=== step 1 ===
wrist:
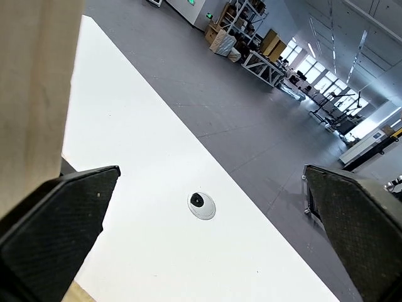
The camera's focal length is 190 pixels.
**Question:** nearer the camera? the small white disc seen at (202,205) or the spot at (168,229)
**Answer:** spot at (168,229)

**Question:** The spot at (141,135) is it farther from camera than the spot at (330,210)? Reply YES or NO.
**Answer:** YES

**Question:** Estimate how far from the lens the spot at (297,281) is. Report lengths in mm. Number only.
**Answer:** 350

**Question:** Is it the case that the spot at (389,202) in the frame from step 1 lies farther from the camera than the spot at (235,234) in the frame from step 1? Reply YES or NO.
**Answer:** NO

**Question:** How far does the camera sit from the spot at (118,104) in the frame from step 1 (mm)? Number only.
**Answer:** 410

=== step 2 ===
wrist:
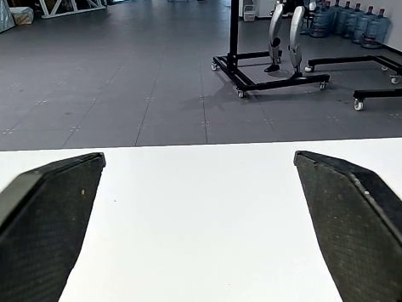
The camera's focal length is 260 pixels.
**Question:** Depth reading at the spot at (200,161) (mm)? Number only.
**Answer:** 408

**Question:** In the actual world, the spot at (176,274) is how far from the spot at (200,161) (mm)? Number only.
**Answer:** 181

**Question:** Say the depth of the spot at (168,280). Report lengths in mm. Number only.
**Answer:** 261

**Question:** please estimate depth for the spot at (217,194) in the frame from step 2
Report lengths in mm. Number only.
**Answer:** 351

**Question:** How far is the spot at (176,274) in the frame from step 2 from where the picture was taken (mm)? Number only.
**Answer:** 265

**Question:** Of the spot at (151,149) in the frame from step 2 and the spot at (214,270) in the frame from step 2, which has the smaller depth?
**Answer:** spot at (214,270) in the frame from step 2

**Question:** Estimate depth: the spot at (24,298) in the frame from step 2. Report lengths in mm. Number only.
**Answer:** 57

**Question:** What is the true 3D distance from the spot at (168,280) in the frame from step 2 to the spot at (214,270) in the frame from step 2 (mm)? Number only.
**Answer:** 48

